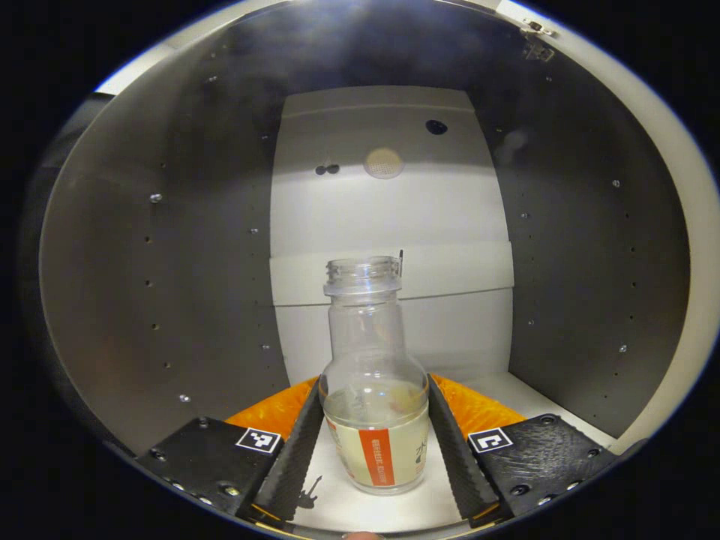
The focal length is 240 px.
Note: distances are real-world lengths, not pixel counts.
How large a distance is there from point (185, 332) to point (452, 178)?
380 millimetres

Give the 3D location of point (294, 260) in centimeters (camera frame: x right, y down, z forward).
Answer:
(-8.9, -1.4, 31.6)

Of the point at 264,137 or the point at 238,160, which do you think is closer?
the point at 238,160

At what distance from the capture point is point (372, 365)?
10.4 centimetres

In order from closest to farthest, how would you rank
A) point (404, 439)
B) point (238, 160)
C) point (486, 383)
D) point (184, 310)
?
point (404, 439) < point (184, 310) < point (238, 160) < point (486, 383)

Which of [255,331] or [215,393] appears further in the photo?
[255,331]

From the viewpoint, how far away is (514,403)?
21.0 cm

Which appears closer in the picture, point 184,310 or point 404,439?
point 404,439

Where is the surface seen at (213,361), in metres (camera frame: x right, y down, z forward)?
(-0.134, 0.092, 0.171)

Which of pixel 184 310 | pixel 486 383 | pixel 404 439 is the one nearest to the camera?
pixel 404 439

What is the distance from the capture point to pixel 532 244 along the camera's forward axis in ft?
0.767

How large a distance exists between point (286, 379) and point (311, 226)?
26.0 cm

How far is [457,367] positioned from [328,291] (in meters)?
0.283

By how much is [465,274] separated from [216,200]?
1.014ft

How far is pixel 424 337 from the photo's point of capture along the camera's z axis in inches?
11.74

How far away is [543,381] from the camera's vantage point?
19.8 cm

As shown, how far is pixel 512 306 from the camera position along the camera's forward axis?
0.288 meters

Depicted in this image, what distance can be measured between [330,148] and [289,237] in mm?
168

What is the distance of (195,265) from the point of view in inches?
6.66

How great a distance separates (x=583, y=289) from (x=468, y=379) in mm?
226

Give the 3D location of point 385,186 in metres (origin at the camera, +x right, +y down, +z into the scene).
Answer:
(0.034, -0.134, 0.318)

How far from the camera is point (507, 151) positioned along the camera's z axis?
24.8cm

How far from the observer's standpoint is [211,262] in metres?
0.193
